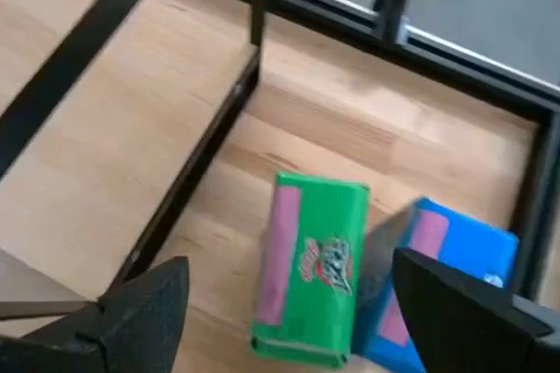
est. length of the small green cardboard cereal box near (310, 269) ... 7 cm
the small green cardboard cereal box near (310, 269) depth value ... 15 cm
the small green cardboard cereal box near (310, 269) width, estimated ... 4 cm
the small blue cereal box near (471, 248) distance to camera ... 16 cm
